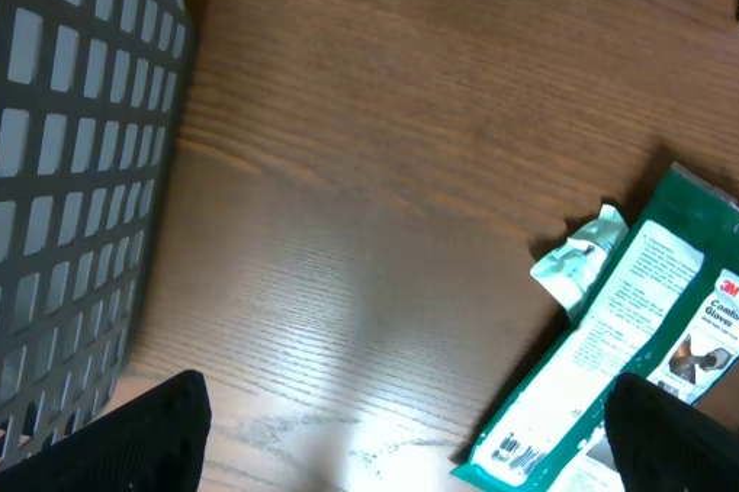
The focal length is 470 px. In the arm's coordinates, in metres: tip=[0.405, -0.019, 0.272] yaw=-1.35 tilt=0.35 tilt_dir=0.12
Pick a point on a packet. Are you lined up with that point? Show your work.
Packet: pixel (566, 272)
Where the gripper would land: (389, 234)
Offset right in the image: about 0.135 m
Offset up in the image: about -0.025 m
Image right, in the arm's axes = (cos(yaw), sin(yaw)) = (cos(-1.35), sin(-1.35)) = (0.219, -0.976)
Image up, in the arm's axes = (-sin(yaw), cos(yaw)) = (0.976, 0.219)
Move = offset right * image right + offset up * image up = 0.135 * (0.219, -0.976) + (-0.025) * (0.976, 0.219) = (0.005, -0.137) m
Target = tip + move = (0.405, -0.019) + (0.005, -0.137) = (0.410, -0.156) m
Distance to move = sqrt(0.005^2 + (-0.137)^2) = 0.137 m
Lined up (within 0.02 m)? 0.137 >= 0.02, so no
